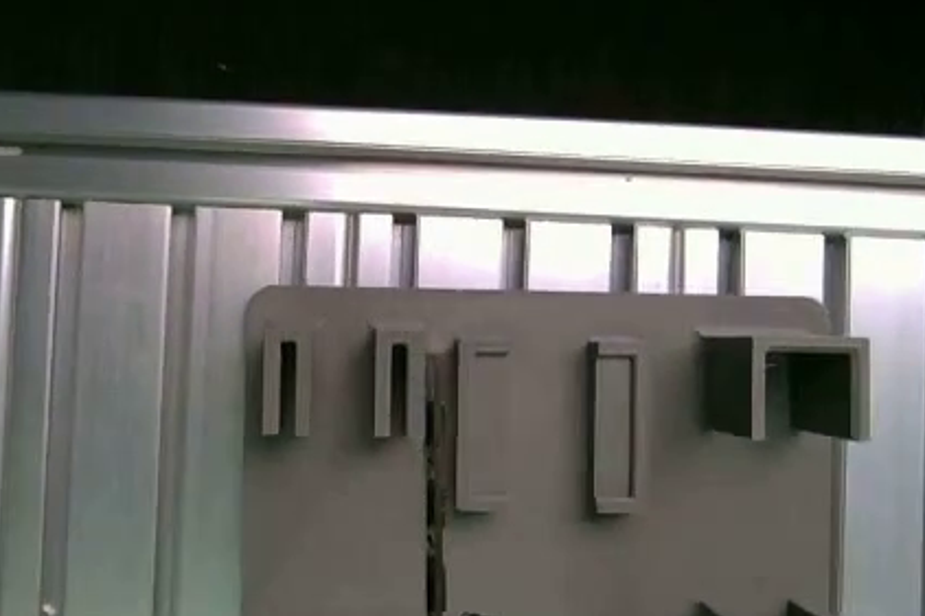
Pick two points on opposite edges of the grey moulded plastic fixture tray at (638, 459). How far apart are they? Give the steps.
True size ~ 21.0 cm
Opposite edges: (244, 531), (836, 543)
Size in pixels = sqrt((836 - 244)**2 + (543 - 531)**2) = 592 px
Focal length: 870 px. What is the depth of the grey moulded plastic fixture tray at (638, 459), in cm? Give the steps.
Distance = focal length * true size / size in pixels = 870 * 21.0 / 592 = 30.9 cm
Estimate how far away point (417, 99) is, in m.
1.100
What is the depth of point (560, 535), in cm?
30.3
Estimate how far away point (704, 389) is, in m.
0.305
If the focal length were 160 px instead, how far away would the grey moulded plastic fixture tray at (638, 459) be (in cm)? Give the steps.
Distance = focal length * true size / size in pixels = 160 * 21.0 / 592 = 5.7 cm
